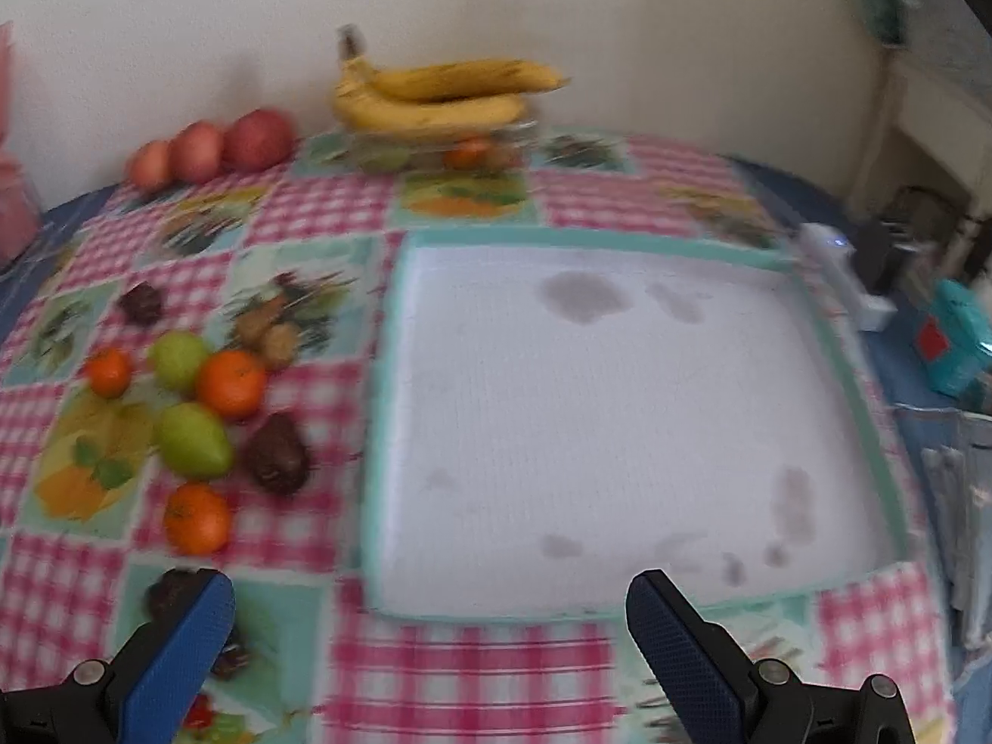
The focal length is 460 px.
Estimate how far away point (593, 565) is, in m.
0.20
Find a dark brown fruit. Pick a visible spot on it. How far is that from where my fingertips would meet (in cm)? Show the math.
Where the fingertips would meet: at (431, 568), depth ~ 12.9 cm
Dark brown fruit: at (277, 454), depth ~ 20.9 cm
Forward = object depth - fingertip depth = 20.9 - 12.9 = 8.0 cm
Right of the fingertips ~ -7.1 cm
Down from the fingertips ~ -3.0 cm
Total distance = sqrt(forward**2 + right**2 + down**2) = sqrt(8.0**2 + (-7.1)**2 + (-3.0)**2) = 11.1 cm
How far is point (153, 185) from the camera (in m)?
0.43
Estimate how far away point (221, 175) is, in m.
0.45
